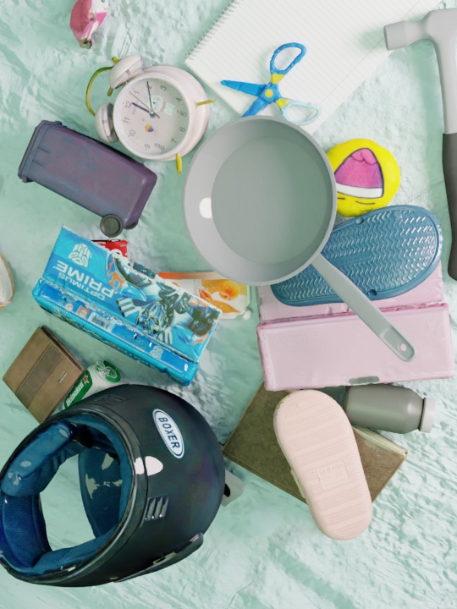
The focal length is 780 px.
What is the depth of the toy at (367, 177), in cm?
91.5
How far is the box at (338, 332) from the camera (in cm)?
96.2
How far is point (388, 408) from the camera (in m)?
0.957
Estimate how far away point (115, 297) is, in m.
0.999
